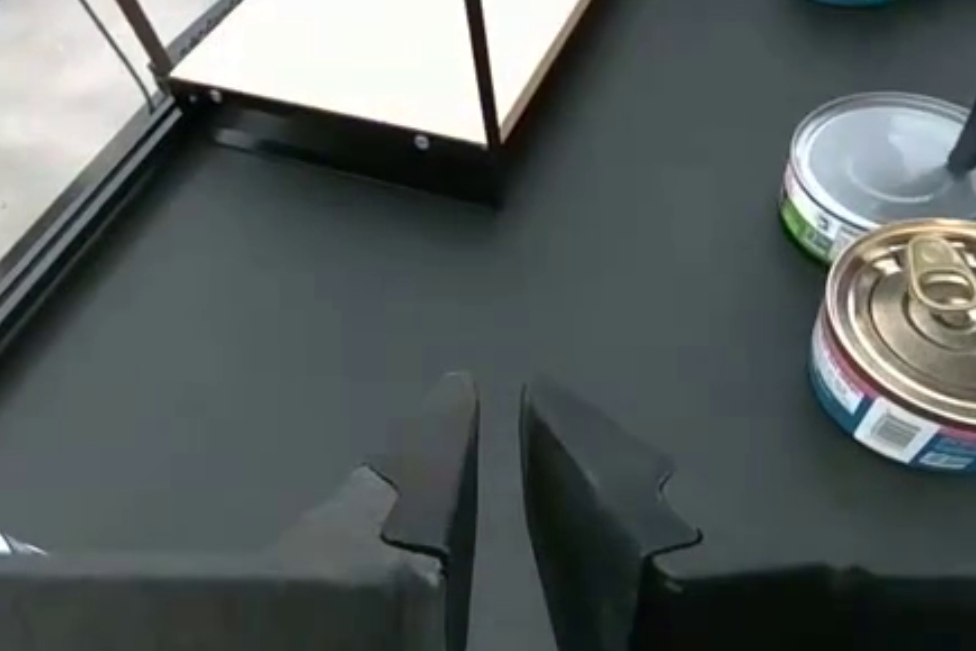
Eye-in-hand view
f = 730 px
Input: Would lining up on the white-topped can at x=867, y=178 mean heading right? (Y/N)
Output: Y
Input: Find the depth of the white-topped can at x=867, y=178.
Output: 297 mm
